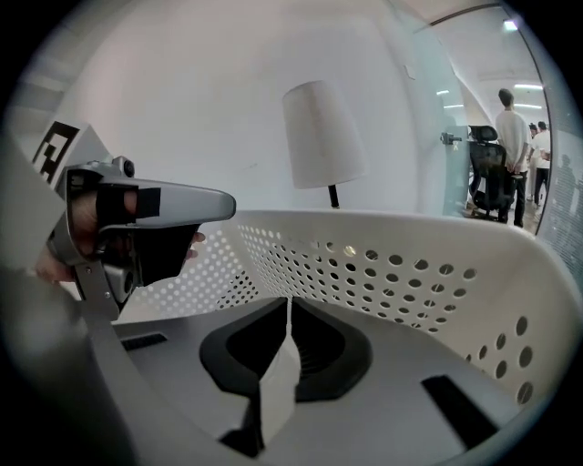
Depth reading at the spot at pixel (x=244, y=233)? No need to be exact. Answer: ~0.22m
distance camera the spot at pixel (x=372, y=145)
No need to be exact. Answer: ~0.49m
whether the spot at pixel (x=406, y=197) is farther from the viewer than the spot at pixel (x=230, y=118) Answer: yep
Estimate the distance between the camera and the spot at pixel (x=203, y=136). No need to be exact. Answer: ~0.36m
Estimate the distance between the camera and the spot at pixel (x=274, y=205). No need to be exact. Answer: ~0.49m
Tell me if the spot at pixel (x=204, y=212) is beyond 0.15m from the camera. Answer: nope
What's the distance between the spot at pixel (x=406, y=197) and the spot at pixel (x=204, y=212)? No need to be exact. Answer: ~0.91m
